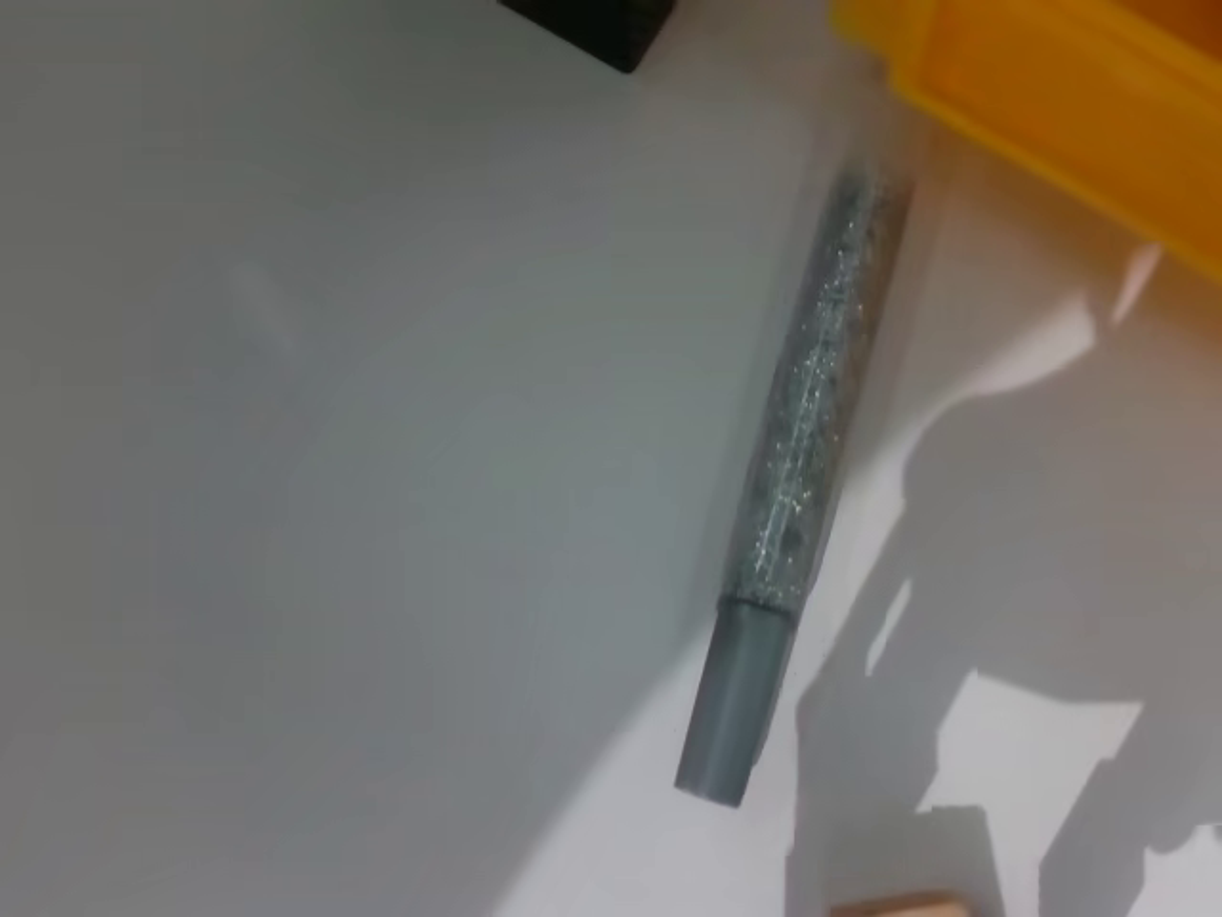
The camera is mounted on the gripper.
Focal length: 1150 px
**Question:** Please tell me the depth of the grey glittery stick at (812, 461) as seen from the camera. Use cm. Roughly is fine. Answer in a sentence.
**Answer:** In this image, the depth of the grey glittery stick at (812, 461) is roughly 20 cm.

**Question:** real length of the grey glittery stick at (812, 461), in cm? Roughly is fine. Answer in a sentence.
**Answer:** Measured along its longest side, the grey glittery stick at (812, 461) is about 11 cm.

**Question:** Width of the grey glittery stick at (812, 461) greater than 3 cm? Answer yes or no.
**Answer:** No.

